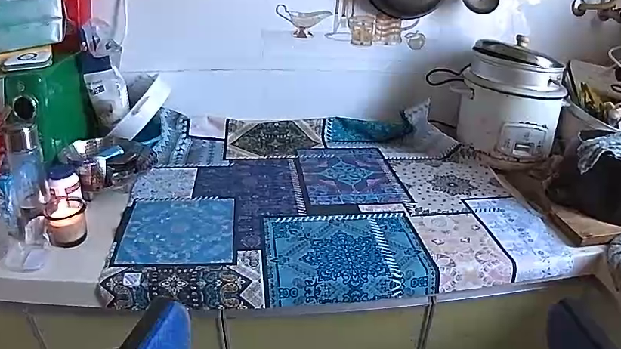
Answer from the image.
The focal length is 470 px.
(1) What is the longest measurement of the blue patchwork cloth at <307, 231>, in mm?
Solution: ~260 millimetres
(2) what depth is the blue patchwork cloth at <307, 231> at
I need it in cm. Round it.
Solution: ~77 centimetres
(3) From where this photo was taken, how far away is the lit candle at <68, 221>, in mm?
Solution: ~623 millimetres
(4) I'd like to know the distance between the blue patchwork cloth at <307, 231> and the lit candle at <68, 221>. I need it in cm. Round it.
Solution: ~40 centimetres
